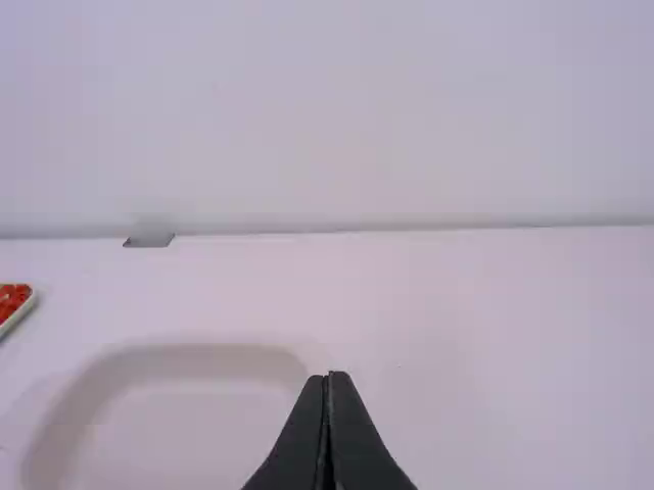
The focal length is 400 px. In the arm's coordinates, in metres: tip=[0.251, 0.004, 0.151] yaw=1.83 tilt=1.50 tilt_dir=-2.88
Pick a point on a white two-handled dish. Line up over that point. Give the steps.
White two-handled dish: pixel (165, 409)
Going straight down, the gripper lands: below the image
Error right in the image ≈ -0.135 m
Error up in the image ≈ 0.146 m
Image right, in the arm's axes = (cos(yaw), sin(yaw)) = (cos(1.83), sin(1.83)) = (-0.256, 0.967)
Image up, in the arm's axes = (-sin(yaw), cos(yaw)) = (-0.967, -0.256)
Move = error right · image right + error up · image up = -0.135 · (-0.256, 0.967) + 0.146 · (-0.967, -0.256) = (-0.107, -0.168) m
Target = tip + move = (0.251, 0.004) + (-0.107, -0.168) = (0.144, -0.164) m
Distance to move = √((-0.107)² + (-0.168)²) = 0.199 m
Already lined up (within 0.02 m)? 0.199 ≥ 0.02, so no
